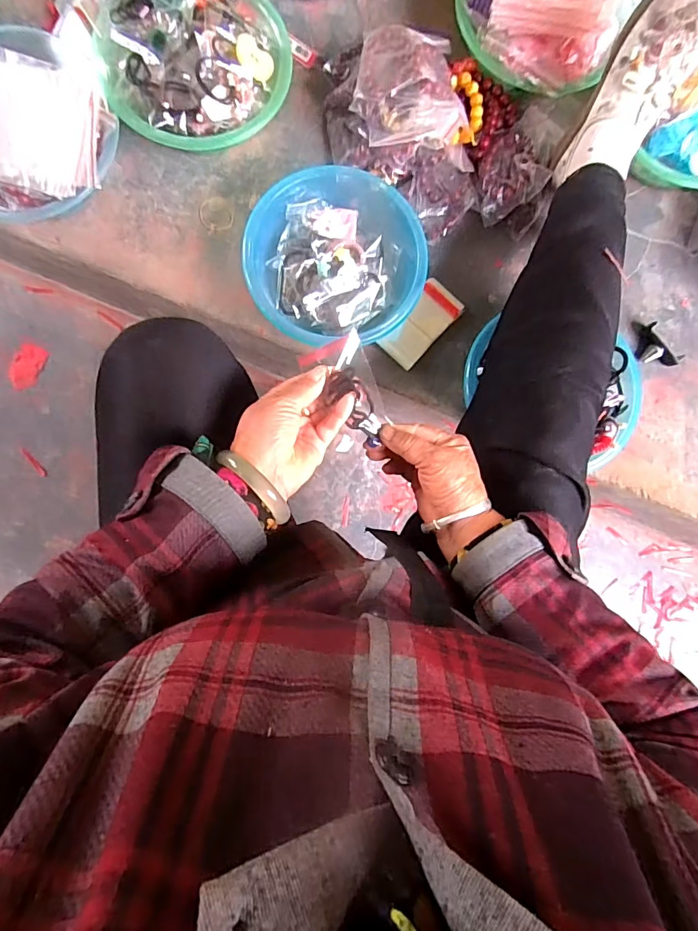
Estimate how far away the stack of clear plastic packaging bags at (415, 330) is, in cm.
63.1
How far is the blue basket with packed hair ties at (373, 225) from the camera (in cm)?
59.4
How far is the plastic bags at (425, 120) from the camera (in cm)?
59.9
